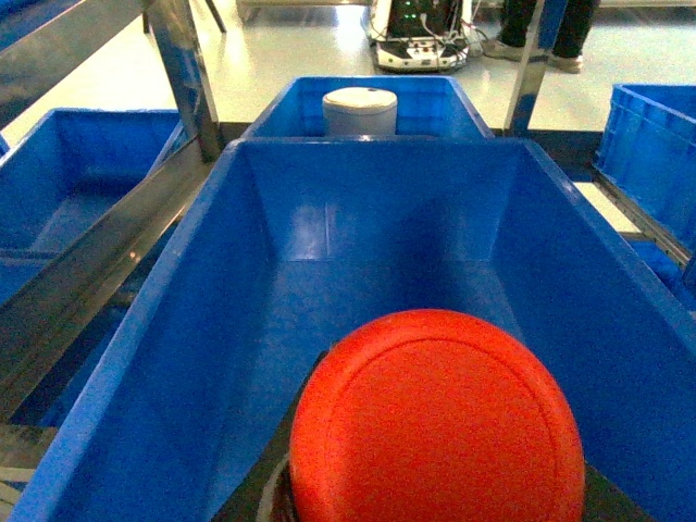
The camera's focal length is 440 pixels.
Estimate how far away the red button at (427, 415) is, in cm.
6.5
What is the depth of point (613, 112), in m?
0.849
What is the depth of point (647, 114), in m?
0.756
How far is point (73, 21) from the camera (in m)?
0.557
